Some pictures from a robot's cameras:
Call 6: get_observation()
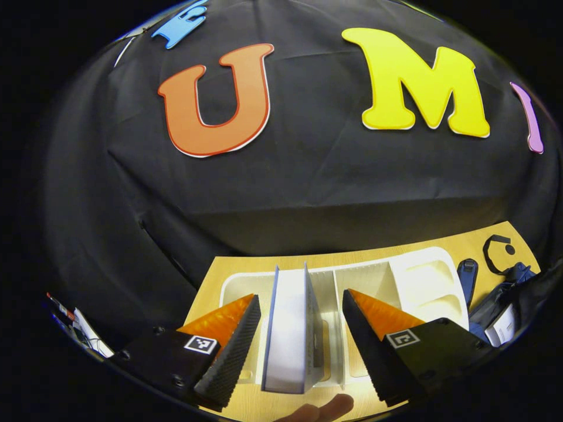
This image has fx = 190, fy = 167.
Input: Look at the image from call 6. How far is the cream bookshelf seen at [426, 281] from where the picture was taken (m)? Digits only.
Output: 0.174
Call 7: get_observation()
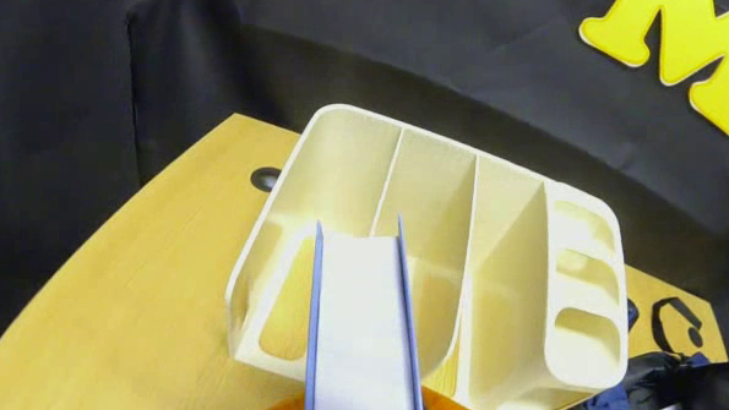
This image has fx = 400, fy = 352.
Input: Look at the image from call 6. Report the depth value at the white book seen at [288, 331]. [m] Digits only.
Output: 0.119
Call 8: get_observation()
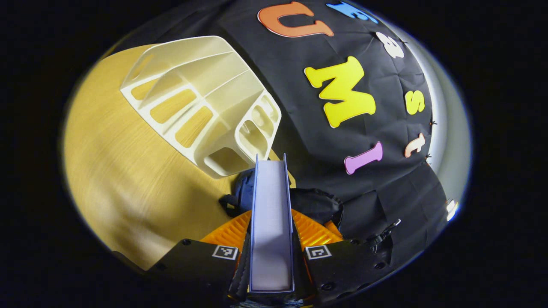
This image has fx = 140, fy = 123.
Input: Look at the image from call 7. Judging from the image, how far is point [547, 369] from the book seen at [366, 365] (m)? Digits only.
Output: 0.217
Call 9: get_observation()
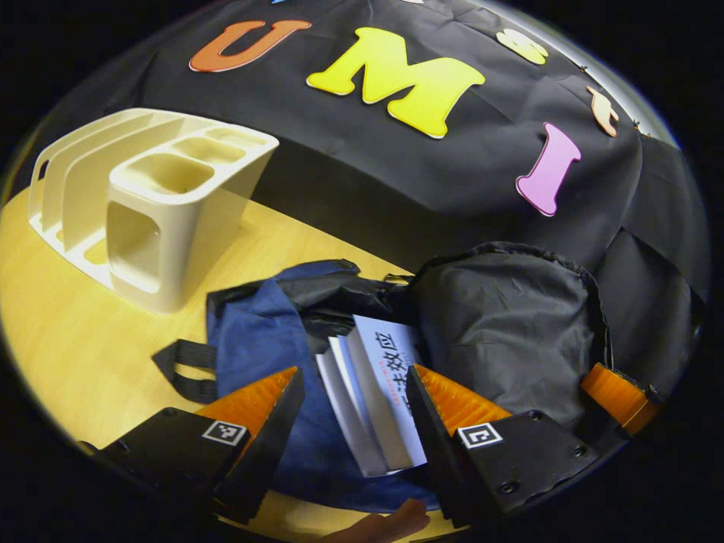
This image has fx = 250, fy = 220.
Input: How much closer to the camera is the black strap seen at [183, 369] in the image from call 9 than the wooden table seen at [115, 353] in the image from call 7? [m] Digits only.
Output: 0.134
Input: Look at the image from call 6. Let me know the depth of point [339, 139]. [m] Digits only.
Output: 0.310
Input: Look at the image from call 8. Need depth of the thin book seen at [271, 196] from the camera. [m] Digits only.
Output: 0.125
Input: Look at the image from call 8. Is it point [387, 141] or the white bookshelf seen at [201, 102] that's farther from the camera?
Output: point [387, 141]
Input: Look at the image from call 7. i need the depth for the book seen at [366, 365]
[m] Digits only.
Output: 0.115
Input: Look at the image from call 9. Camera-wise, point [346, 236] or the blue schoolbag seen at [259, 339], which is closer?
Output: blue schoolbag seen at [259, 339]
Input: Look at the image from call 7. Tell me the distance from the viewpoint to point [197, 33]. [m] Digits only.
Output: 0.544
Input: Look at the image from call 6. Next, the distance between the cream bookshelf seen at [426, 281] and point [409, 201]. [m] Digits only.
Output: 0.225
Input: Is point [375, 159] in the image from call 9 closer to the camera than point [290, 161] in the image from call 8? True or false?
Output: True
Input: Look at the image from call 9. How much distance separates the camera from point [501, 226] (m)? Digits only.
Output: 0.503
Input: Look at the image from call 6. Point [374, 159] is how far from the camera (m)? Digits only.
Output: 0.318
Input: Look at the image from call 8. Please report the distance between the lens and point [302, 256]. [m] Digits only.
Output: 0.062
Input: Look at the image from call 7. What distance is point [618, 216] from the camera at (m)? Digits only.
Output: 0.558
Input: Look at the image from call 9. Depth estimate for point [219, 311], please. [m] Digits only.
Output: 0.192
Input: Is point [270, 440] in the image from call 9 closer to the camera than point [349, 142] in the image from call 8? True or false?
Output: True
